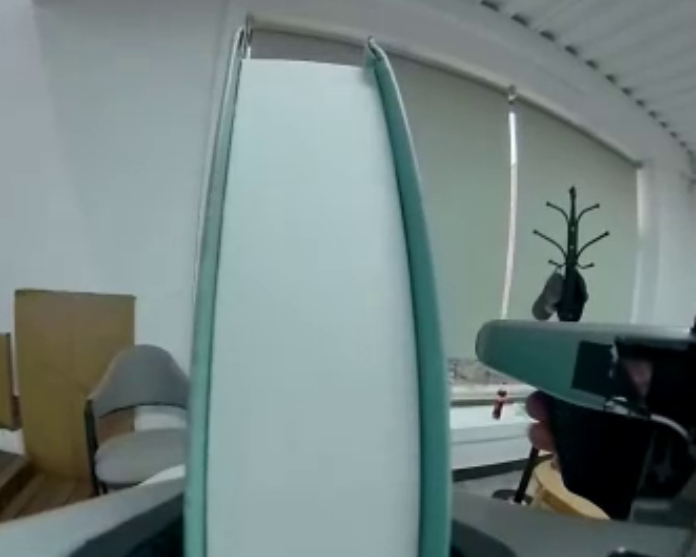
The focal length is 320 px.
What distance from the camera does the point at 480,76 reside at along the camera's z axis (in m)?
1.964

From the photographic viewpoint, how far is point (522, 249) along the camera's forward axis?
82.75 inches

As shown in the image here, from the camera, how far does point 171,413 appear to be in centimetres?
125.0

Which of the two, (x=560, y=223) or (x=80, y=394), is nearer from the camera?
(x=80, y=394)

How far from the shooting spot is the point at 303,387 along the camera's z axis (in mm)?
61

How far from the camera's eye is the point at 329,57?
5.551 feet

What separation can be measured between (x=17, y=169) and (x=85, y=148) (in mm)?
383

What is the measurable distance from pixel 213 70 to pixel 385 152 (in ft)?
5.554

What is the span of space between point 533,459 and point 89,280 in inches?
95.61

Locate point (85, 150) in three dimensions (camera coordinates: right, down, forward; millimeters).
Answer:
(-1169, -644, 1125)

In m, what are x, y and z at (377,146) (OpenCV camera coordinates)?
(0.009, -0.037, 0.089)

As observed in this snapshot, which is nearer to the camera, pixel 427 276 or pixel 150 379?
pixel 427 276

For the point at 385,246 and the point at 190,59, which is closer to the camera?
the point at 385,246

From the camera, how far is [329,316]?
68 mm

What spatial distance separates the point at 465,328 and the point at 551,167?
1.398 m

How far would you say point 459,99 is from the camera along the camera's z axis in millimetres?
1949

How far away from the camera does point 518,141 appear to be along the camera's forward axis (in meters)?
2.101

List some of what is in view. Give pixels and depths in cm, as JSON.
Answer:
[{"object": "book", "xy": [318, 415], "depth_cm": 6.0}]
